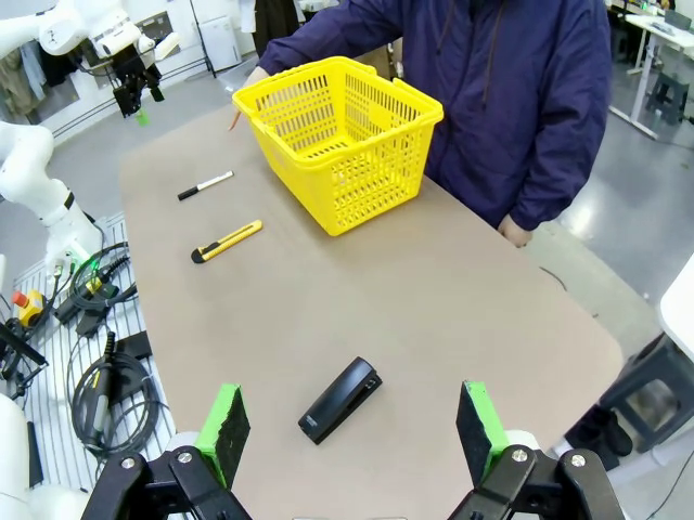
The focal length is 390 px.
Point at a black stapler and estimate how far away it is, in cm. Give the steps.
Location: (360, 379)
Edges: (306, 433), (372, 367)
Size in the image = √((372 − 306)² + (433 − 367)²) = 93 px
Actual size ≈ 11.3 cm
Depth = focal length × actual size ÷ size in the image = 390 × 11.3 ÷ 93 = 47.4 cm
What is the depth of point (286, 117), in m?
0.78
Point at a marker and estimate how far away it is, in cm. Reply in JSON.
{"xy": [191, 192], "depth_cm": 81.9}
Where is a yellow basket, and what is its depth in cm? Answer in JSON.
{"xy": [343, 134], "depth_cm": 86.3}
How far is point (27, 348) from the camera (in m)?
0.60
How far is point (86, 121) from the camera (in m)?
3.33
